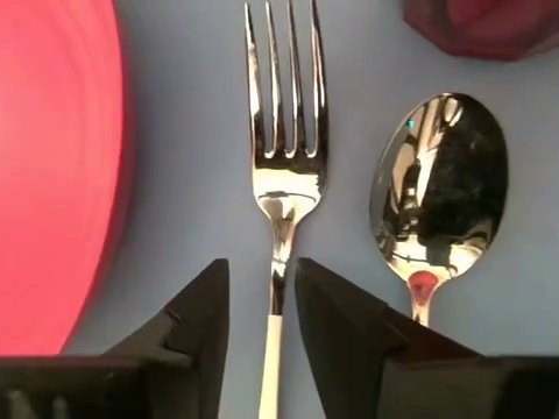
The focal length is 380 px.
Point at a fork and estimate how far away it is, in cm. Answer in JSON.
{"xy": [284, 175], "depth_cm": 12.3}
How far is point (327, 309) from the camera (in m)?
0.078
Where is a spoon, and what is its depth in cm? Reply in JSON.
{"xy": [437, 198], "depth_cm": 10.2}
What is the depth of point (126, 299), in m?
0.145
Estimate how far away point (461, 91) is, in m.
0.107
